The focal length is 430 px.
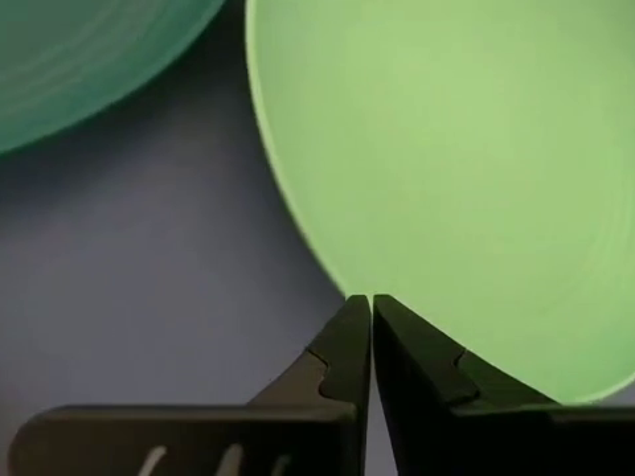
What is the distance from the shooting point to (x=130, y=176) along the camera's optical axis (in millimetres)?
152

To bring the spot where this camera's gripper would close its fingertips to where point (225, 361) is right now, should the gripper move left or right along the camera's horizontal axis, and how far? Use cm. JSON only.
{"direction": "left", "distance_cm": 4.6}

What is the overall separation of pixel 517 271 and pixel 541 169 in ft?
0.184

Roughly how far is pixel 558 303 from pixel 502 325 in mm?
37

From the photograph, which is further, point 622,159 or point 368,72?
point 622,159

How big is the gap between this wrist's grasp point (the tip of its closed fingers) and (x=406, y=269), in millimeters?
71

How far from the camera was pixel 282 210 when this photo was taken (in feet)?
0.565

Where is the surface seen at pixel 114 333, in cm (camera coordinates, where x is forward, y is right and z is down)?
(14.3, -6.7, 3.2)

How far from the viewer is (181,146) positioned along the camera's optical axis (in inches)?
6.30

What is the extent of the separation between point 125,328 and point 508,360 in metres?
0.150

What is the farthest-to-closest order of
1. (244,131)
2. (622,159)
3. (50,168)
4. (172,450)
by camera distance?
1. (622,159)
2. (244,131)
3. (50,168)
4. (172,450)

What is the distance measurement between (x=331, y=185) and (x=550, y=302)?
12.1 cm

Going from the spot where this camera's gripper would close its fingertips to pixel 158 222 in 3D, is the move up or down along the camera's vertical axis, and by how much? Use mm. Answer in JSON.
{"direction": "up", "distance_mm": 26}

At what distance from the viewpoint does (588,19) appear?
0.227 m

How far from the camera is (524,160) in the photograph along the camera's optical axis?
8.31 inches

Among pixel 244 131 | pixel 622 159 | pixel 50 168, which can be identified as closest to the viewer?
pixel 50 168

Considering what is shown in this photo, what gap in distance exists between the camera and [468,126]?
0.203 m

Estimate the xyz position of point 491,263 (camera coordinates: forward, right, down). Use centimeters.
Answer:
(19.4, 7.9, 1.2)

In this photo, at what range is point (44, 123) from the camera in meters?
0.127

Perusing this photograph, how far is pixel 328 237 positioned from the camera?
16.3cm

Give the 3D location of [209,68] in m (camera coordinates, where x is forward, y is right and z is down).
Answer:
(0.169, -0.042, -0.067)

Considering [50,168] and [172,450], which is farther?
[50,168]

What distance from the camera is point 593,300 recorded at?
7.92 inches

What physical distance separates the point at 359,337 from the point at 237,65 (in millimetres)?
136

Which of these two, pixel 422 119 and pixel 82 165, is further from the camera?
pixel 422 119

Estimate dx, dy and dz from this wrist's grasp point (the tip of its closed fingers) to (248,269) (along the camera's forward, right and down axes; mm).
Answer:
(55, -39, -8)
